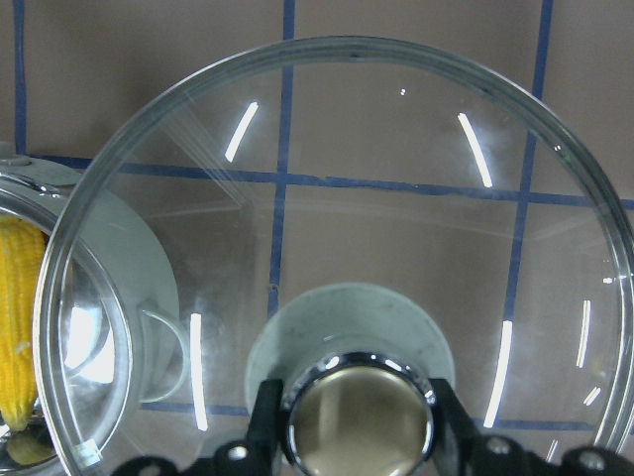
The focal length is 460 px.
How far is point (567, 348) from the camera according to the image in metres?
0.469

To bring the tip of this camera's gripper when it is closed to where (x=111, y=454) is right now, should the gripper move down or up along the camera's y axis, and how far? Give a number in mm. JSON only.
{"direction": "down", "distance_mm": 34}

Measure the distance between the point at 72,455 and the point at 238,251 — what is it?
10.61 inches

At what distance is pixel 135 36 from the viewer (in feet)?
1.351

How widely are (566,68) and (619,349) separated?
0.326 m

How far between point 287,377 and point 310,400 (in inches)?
0.82

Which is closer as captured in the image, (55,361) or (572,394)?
(55,361)

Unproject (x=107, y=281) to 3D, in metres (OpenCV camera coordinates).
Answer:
(-0.143, 0.029, 0.311)

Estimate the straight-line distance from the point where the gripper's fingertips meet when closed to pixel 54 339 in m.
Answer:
0.121

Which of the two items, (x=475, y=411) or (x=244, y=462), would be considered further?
(x=475, y=411)

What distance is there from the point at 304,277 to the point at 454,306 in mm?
152

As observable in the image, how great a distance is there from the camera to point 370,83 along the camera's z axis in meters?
0.424

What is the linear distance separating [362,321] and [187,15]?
0.369 m

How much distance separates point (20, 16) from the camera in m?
0.406

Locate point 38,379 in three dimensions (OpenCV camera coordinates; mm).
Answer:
(-112, 56, 183)

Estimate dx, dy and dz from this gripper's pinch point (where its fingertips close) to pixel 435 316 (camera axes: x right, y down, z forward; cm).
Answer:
(10.5, 2.1, 30.1)

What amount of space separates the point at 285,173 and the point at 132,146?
0.256 meters

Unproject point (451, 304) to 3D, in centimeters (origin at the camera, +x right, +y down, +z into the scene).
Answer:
(13.2, 6.7, 46.0)

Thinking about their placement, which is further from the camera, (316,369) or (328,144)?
(328,144)

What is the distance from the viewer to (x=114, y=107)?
42.0 centimetres

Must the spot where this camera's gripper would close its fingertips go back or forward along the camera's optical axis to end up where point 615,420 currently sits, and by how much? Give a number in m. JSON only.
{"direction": "forward", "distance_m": 0.036}

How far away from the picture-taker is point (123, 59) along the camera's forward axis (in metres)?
0.414

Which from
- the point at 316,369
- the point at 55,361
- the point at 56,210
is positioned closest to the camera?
the point at 316,369

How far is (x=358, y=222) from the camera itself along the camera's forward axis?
1.457 feet

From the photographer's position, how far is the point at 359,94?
426 mm

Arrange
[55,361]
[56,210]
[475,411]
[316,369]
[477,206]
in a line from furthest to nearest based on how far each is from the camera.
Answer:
[475,411], [477,206], [56,210], [55,361], [316,369]

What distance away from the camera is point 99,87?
0.417 meters
